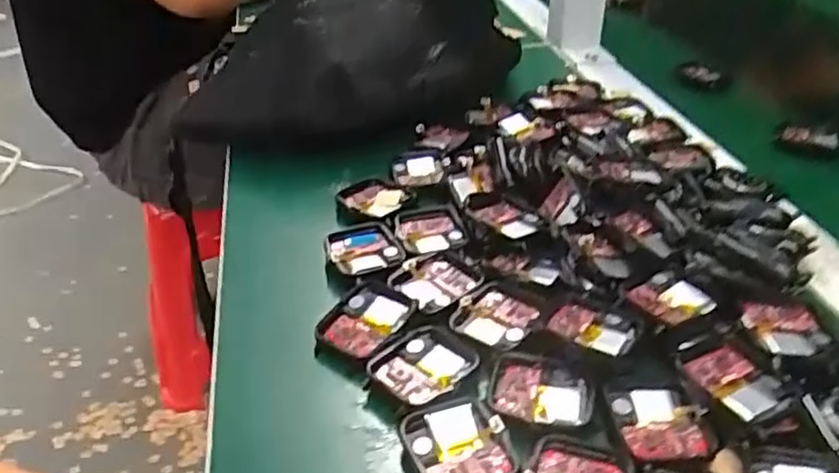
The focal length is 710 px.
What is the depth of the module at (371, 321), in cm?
33.5
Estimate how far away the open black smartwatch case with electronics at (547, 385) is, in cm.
29.6
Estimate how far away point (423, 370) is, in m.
0.308
